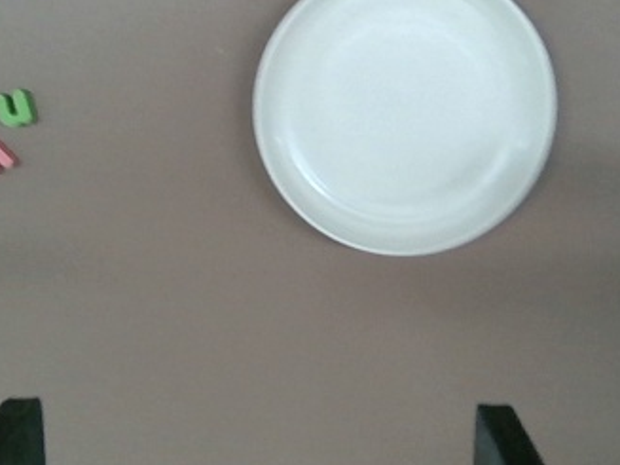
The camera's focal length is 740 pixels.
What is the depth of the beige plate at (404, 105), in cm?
49.1
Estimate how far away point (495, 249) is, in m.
0.530
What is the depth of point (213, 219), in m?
0.534
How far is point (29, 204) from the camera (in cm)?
53.7
